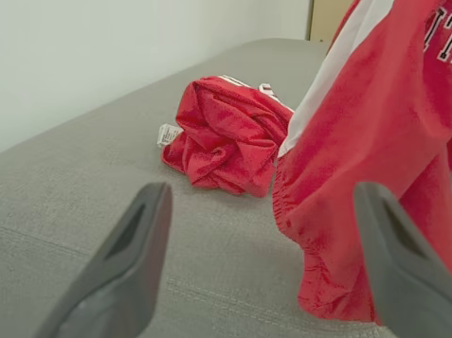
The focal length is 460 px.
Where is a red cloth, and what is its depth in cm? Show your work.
Pixel: (231, 116)
Endpoints: (210, 188), (243, 85)
Size in the image = sqrt((243 - 210)**2 + (188 - 85)**2) = 108 px
Physical size ~ 10.9 cm
Distance from the camera = focal length * physical size / size in the image = 460 * 10.9 / 108 = 46.4 cm
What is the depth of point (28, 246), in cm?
43.4
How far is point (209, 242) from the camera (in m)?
0.419
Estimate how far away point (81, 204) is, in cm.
45.7
